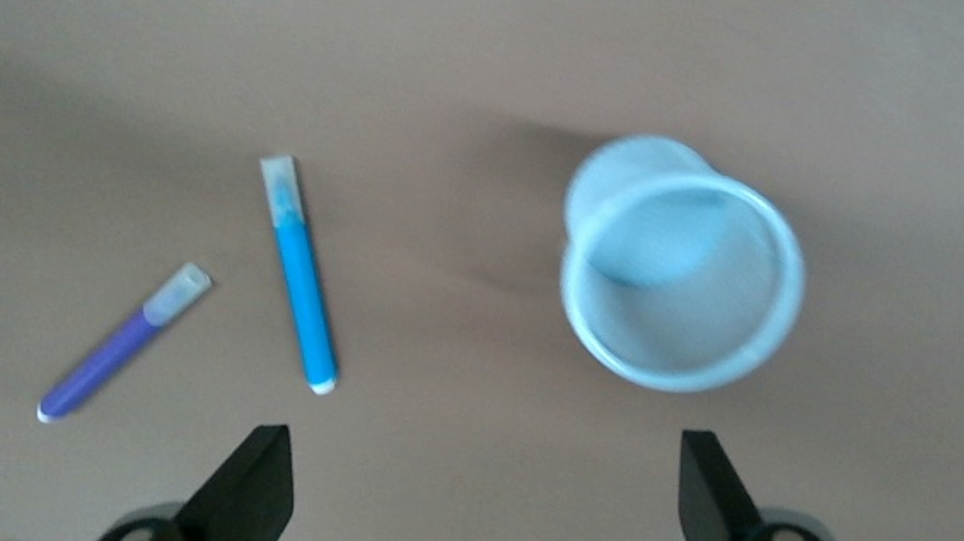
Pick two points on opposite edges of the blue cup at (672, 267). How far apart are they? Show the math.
Real size ~ 8.7 cm
Endpoints: (609, 367), (730, 178)
Apparent size = sqrt((730 - 609)**2 + (367 - 178)**2) = 224 px
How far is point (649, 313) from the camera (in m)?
0.326
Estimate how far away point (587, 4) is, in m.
0.318
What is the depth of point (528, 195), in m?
0.345
